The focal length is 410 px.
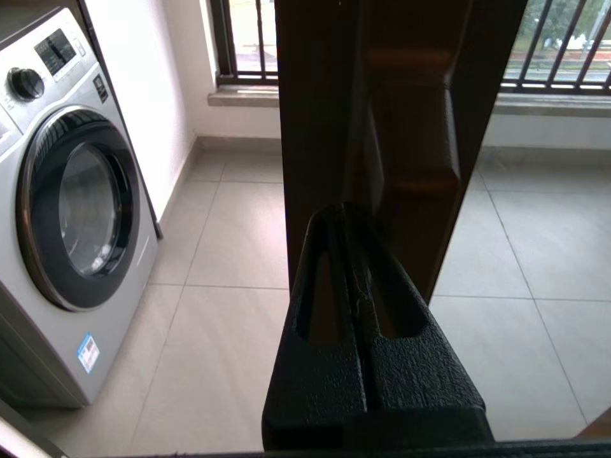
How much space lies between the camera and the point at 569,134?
6.436 ft

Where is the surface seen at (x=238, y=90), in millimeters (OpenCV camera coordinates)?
(-317, -651, 1931)

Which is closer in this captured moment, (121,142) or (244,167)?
(121,142)

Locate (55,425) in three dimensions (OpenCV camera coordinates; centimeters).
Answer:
(-69.7, 54.8, 113.0)

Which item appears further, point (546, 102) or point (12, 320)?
point (546, 102)

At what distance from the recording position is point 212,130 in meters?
2.028

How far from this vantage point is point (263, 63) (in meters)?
1.937

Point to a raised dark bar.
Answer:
(413,134)

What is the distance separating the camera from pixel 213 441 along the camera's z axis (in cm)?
109.9

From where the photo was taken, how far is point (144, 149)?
1.426m

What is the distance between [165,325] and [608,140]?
7.196 feet

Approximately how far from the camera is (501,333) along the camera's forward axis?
1.353m

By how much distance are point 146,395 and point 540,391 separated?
1180mm

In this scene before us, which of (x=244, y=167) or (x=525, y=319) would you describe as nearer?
(x=525, y=319)

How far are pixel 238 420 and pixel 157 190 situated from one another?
884mm

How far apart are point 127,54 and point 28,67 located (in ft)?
1.691

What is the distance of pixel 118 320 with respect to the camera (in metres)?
1.222

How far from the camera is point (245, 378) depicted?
4.010ft
